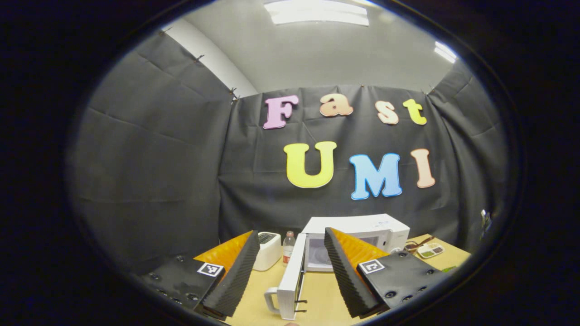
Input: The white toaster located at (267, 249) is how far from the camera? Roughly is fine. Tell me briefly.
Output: Estimated at 54 cm.
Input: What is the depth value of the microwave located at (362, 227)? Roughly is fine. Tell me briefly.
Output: The microwave located at (362, 227) sits about 49 cm away.
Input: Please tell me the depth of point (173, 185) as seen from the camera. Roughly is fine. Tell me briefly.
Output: Maybe 62 cm.
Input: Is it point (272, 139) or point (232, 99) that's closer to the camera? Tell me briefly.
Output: Going with point (272, 139).
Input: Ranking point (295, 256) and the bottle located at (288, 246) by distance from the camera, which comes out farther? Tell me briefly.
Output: The bottle located at (288, 246) is further away.
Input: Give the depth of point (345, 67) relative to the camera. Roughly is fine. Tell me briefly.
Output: 186 cm.
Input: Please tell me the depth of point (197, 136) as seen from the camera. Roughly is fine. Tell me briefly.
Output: It's roughly 84 cm from the lens.
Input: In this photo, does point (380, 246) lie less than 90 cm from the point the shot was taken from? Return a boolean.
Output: true
